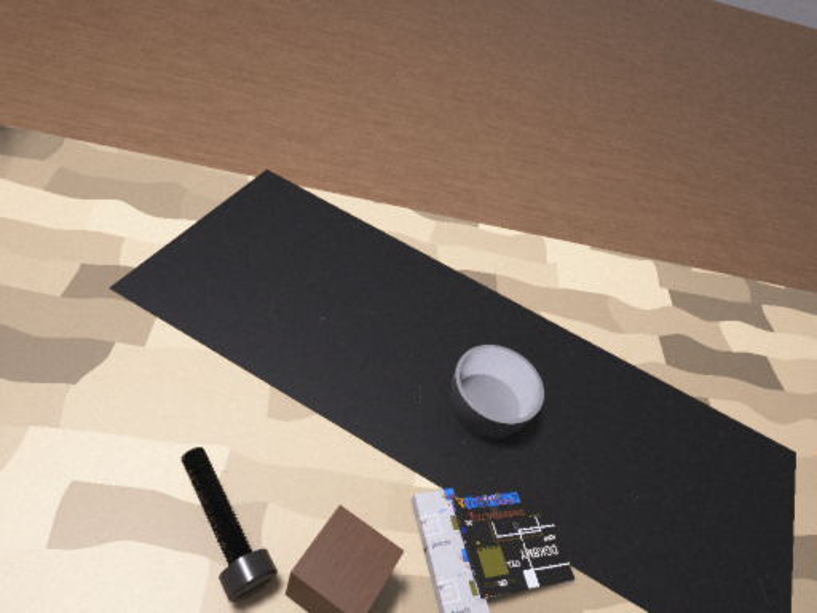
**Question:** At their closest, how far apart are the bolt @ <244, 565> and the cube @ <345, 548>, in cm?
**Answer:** 1.1 centimeters

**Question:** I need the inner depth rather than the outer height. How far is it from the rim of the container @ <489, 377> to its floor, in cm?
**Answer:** 3.9 centimeters

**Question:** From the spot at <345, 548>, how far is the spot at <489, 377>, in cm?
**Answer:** 25.3 centimeters

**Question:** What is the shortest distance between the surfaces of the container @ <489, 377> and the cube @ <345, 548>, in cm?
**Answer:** 14.9 centimeters

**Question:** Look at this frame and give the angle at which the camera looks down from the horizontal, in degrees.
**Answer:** 48°

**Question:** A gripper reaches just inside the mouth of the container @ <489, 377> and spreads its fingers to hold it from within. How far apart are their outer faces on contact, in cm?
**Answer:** 8.0 centimeters

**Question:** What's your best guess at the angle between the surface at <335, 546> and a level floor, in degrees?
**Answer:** 0°

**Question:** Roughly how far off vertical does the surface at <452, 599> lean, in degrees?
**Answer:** 89°

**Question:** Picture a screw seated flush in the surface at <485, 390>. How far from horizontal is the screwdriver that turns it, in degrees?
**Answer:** 90°

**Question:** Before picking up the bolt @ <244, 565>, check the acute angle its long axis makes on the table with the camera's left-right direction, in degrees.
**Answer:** 56°

